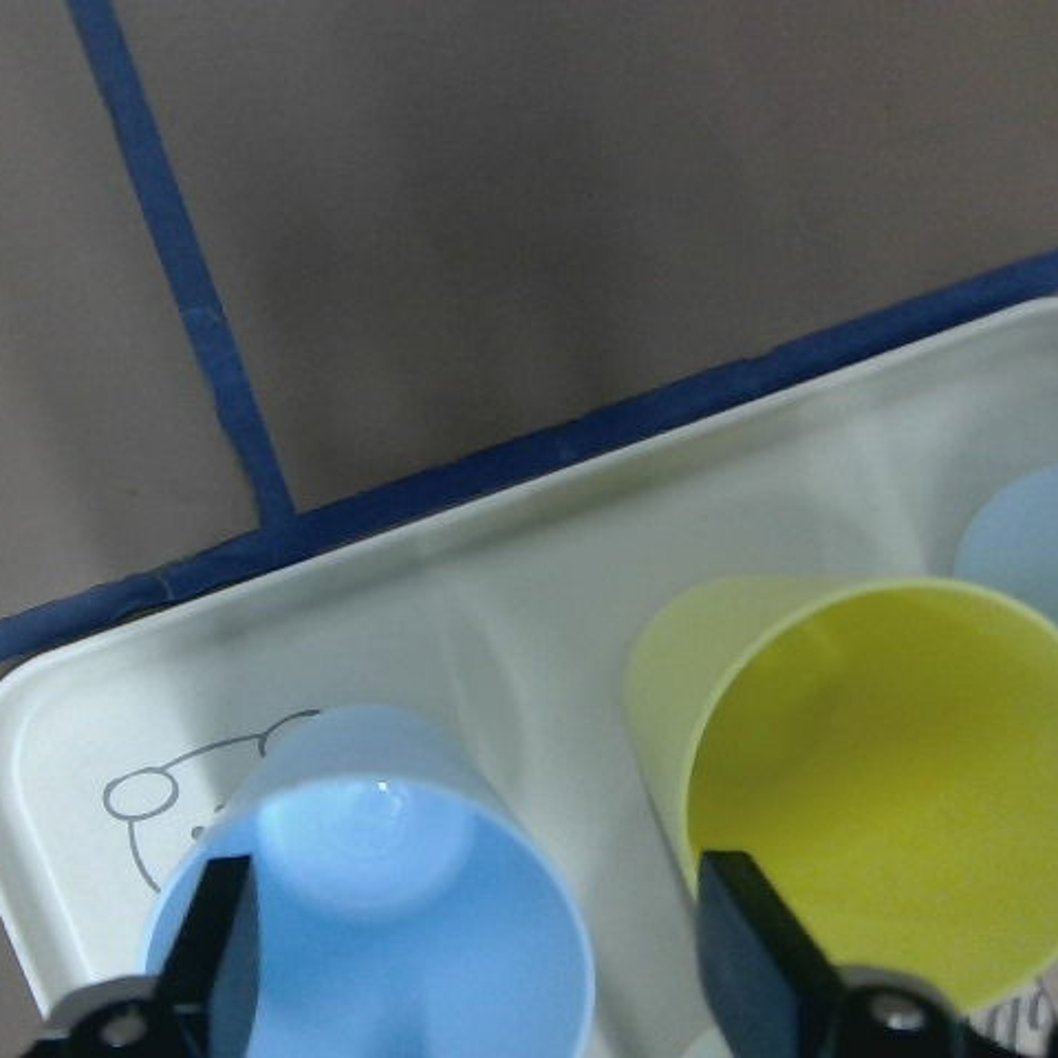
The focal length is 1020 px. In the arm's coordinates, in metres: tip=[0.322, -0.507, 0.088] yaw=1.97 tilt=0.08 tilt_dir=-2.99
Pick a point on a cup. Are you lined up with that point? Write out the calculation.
Cup: at (878, 737)
Going straight down, the gripper lands at: (445, 762)
Error right in the picture ≈ 0.094 m
Error up in the picture ≈ 0.008 m
Picture right, in the arm's axes = (cos(yaw), sin(yaw)) = (cos(1.97), sin(1.97)) = (-0.389, 0.921)
Picture up, in the arm's axes = (-sin(yaw), cos(yaw)) = (-0.921, -0.389)
Move = error right × picture right + error up × picture up = 0.094 × (-0.389, 0.921) + 0.008 × (-0.921, -0.389) = (-0.044, 0.083) m
Goal = tip + move = (0.322, -0.507) + (-0.044, 0.083) = (0.278, -0.424) m
Length of the move = √((-0.044)² + 0.083²) = 0.094 m
Lined up (within 0.02 m)? 0.094 ≥ 0.02, so no
